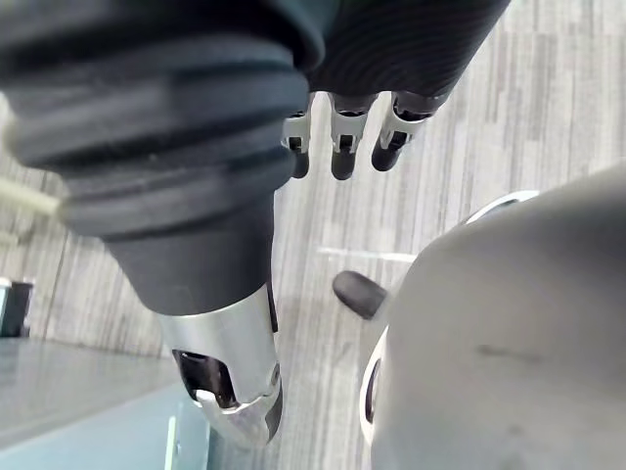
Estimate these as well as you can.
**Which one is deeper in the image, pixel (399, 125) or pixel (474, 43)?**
pixel (399, 125)

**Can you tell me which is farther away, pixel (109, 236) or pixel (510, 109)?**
pixel (510, 109)

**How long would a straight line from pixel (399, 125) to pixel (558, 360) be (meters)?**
0.113

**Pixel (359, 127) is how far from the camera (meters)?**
0.148

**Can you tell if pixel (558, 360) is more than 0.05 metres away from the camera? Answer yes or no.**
Yes

